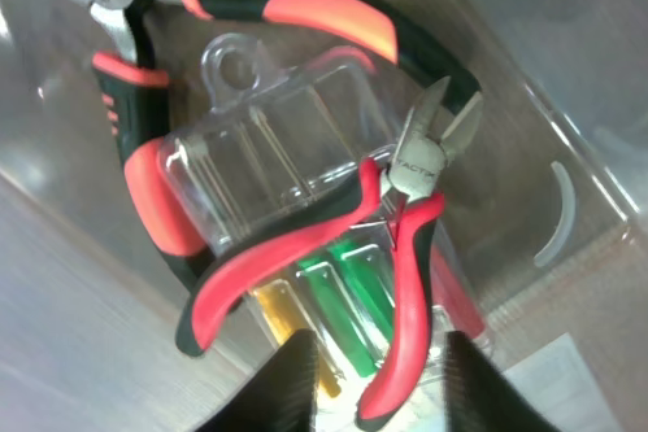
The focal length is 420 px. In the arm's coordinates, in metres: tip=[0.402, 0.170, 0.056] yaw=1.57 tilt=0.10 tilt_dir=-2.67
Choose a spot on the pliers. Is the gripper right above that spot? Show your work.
Pliers: pixel (299, 232)
Going straight down, the gripper lands at: (384, 262)
Gap right in the image ≈ -0.021 m
Gap up in the image ≈ 0.018 m
Image right, in the arm's axes = (cos(yaw), sin(yaw)) = (cos(1.57), sin(1.57)) = (0.001, 1.000)
Image up, in the arm's axes = (-sin(yaw), cos(yaw)) = (-1.000, 0.001)
Move = gap right × image right + gap up × image up = -0.021 × (0.001, 1.000) + 0.018 × (-1.000, 0.001) = (-0.018, -0.021) m
New position = tip + move = (0.402, 0.170) + (-0.018, -0.021) = (0.384, 0.149) m
Length of the move = √((-0.018)² + (-0.021)²) = 0.028 m
Lined up (within 0.02 m)? 0.028 ≥ 0.02, so no
